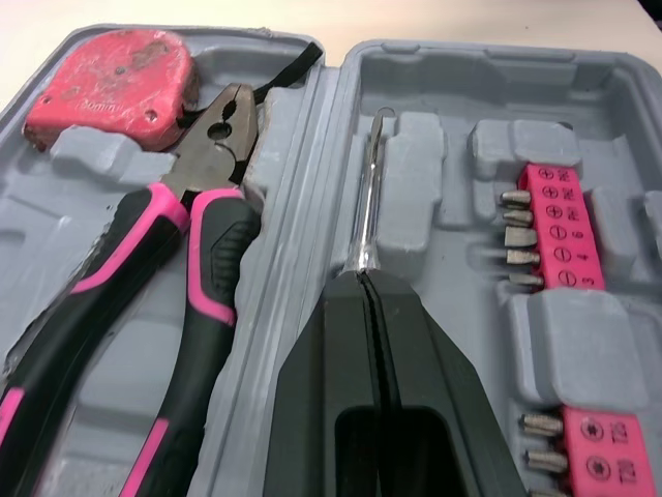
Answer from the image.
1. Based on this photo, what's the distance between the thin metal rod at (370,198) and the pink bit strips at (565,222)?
~59 mm
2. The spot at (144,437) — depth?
~99 mm
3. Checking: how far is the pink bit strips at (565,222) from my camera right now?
~119 mm
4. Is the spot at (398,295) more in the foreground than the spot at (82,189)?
yes
